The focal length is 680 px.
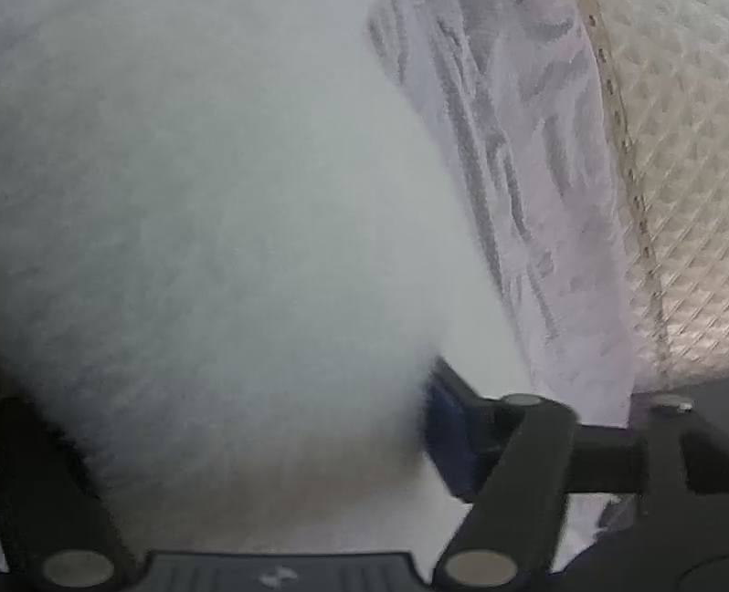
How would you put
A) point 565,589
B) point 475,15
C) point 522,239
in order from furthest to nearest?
point 522,239, point 475,15, point 565,589

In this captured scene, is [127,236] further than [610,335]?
No

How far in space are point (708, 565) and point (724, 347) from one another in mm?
1563

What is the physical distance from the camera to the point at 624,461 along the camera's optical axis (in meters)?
0.09

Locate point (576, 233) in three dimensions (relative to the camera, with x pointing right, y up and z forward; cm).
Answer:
(28.7, 7.8, 89.0)

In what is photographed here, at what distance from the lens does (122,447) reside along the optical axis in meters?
0.10

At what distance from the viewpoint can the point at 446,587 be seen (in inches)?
2.52

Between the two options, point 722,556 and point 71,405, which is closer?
point 722,556

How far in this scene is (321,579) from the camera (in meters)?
0.06

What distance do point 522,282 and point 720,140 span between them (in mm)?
639

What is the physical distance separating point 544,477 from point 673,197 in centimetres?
126.1

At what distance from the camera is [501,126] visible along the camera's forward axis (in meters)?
0.75

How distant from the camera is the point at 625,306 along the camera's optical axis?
3.274ft

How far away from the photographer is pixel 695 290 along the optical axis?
4.327 ft

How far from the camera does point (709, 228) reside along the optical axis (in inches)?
48.13

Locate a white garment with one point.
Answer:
(137, 146)

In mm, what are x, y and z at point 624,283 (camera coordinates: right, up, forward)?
(388, 11, 972)
